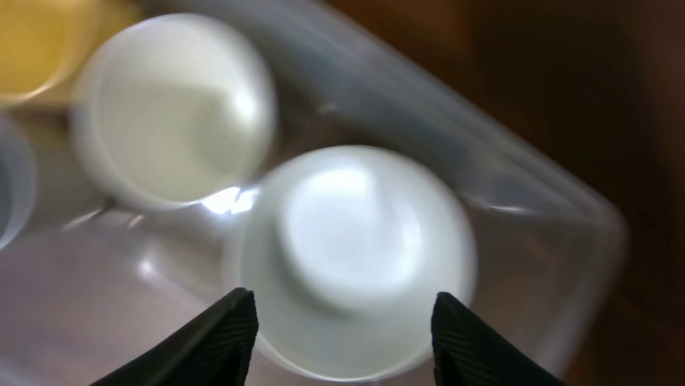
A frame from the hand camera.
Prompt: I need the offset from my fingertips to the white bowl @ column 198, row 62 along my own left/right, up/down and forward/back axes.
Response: Left by 0.060 m, up by 0.060 m, forward by 0.083 m.

